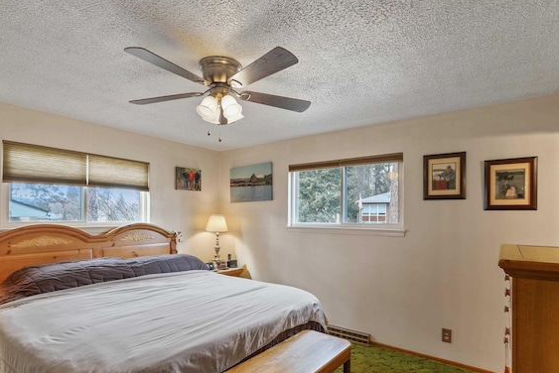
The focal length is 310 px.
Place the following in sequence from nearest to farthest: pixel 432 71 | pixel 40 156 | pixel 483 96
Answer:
pixel 432 71, pixel 483 96, pixel 40 156

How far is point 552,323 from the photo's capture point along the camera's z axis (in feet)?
2.45

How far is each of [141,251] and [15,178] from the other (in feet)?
4.46

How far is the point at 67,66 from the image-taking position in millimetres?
2027

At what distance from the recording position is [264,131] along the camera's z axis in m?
3.59

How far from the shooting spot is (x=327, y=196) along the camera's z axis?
376 centimetres

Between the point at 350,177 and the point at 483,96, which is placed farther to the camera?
the point at 350,177

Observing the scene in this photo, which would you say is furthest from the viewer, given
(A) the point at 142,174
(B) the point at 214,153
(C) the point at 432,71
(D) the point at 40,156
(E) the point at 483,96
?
(B) the point at 214,153

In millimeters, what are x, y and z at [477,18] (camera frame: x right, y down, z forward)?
(930, -792, 1460)

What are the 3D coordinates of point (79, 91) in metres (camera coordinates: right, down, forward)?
(-1.55, -0.74, 2.45)

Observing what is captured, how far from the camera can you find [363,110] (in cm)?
287

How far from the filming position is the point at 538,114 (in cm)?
247

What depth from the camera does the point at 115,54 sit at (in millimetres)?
1845

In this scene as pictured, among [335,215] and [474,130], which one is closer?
[474,130]

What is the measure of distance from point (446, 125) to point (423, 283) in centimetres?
150

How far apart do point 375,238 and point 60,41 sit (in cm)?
299

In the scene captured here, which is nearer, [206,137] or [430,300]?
[430,300]

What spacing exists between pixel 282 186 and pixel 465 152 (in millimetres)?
2083

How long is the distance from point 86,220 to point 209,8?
2798 millimetres

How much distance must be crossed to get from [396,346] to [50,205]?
3684 millimetres

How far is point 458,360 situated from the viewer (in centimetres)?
272

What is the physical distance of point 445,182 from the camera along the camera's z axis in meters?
2.88

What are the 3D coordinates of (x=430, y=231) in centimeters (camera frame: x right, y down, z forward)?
(143, 43, 293)
